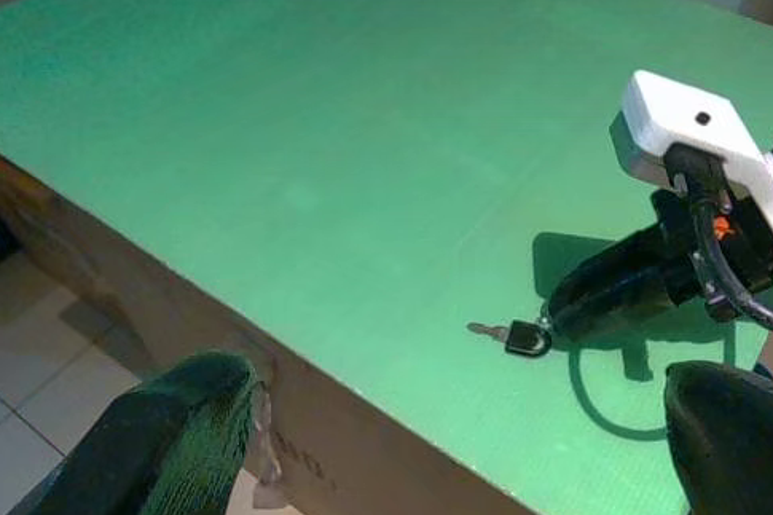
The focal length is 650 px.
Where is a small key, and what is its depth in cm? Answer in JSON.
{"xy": [523, 338], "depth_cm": 32.8}
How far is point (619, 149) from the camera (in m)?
0.251
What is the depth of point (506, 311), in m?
0.341
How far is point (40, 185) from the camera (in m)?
0.397
